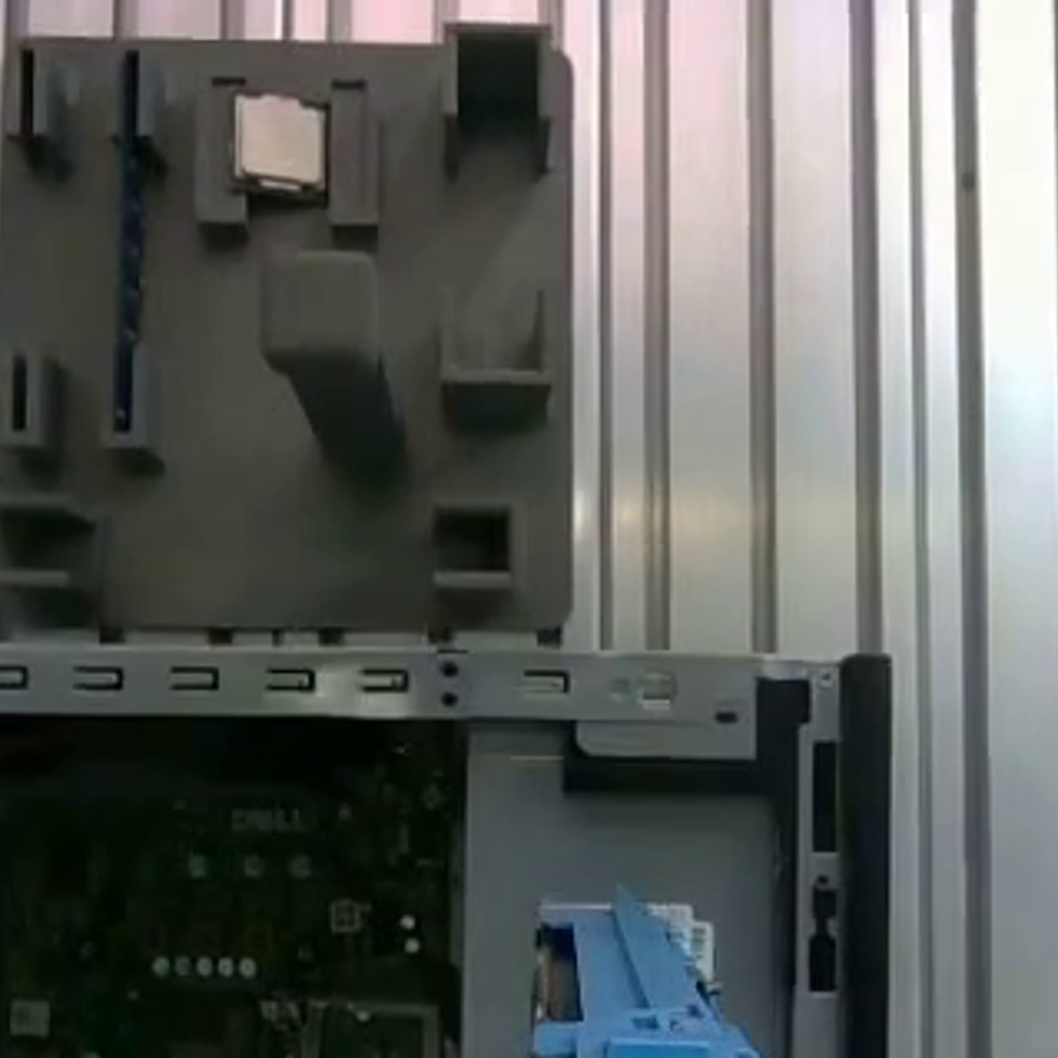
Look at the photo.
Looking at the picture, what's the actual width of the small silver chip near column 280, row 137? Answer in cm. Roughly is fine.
Approx. 3 cm.
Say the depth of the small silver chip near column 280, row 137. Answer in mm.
Approx. 472 mm.
